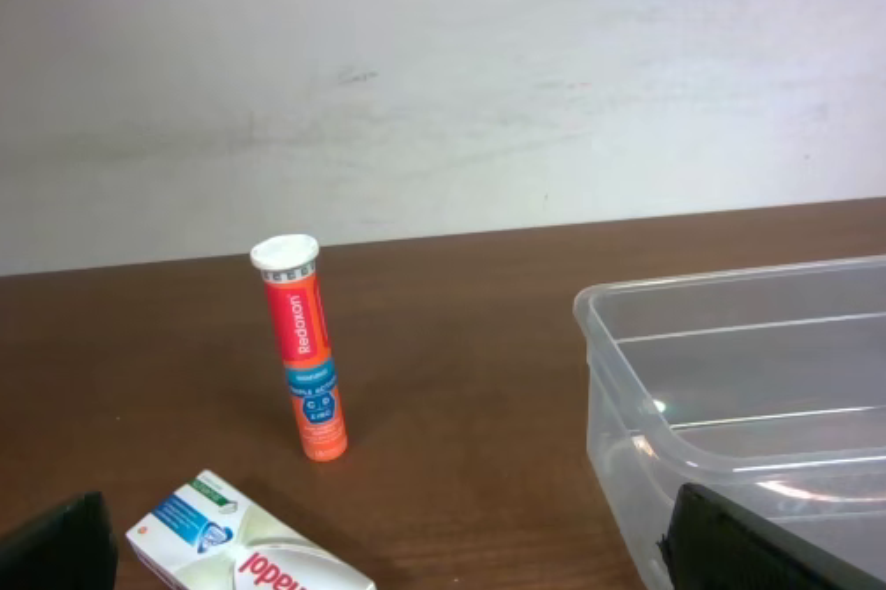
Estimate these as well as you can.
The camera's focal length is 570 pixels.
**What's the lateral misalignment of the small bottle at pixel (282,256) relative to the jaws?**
54 mm to the left

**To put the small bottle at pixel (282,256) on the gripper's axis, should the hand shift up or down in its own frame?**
down

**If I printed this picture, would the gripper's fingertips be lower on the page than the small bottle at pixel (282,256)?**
yes

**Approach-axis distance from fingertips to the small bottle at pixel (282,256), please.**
about 192 mm

